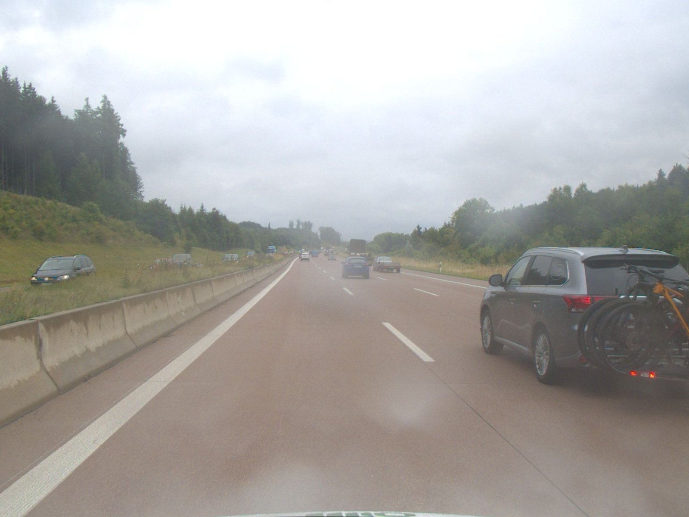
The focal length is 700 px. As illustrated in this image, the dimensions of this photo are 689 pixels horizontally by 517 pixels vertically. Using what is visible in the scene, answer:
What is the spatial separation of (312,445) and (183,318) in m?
10.2

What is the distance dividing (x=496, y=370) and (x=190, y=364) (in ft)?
14.0

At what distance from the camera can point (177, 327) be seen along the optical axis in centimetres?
1431

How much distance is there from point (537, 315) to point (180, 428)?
493cm

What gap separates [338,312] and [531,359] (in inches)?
390

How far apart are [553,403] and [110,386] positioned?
500 centimetres

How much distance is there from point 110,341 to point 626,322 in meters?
6.86

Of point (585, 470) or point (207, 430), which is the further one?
point (207, 430)

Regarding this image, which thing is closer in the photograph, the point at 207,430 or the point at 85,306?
the point at 207,430

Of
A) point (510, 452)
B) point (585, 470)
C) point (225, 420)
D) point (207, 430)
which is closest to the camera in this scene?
point (585, 470)

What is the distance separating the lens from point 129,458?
525 cm

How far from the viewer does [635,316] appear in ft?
21.3

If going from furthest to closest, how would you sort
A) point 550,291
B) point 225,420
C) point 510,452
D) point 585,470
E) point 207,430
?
point 550,291 → point 225,420 → point 207,430 → point 510,452 → point 585,470

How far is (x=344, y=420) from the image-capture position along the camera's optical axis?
6.65 metres

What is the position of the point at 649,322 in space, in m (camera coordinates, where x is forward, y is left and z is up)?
(6.45, -2.79, -0.56)

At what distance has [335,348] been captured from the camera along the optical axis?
1172 cm

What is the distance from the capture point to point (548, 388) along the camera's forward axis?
8.35 meters

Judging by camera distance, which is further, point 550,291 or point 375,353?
point 375,353

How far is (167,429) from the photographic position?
6168mm

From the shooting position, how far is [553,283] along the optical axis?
9.14m

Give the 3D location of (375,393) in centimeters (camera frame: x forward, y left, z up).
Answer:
(799, -35, -147)

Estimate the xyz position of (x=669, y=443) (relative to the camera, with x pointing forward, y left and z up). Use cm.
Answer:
(595, -273, -149)

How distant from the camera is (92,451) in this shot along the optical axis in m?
5.42
